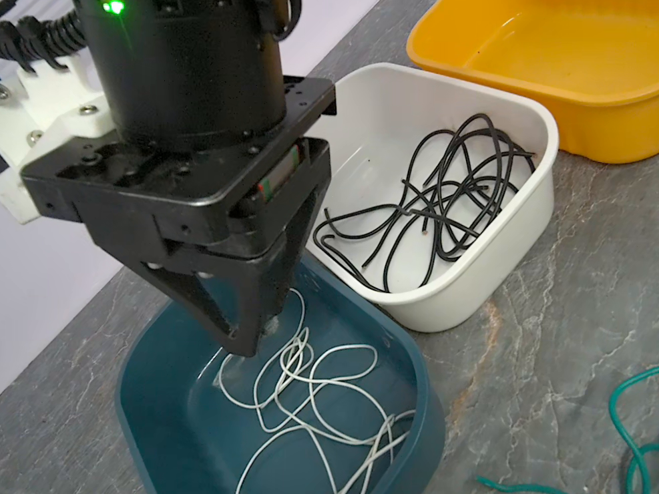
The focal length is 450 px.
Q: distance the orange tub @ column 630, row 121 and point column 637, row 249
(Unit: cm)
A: About 7.3 centimeters, straight-line.
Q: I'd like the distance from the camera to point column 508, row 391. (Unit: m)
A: 0.257 meters.
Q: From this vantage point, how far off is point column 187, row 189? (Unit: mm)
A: The depth is 131 millimeters.
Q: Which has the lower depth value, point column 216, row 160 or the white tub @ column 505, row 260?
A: Point column 216, row 160, I think.
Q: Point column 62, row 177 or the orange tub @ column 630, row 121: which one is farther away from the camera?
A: The orange tub @ column 630, row 121 sits farther back.
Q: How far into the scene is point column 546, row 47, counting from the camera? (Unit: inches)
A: Looks like 16.1 inches.
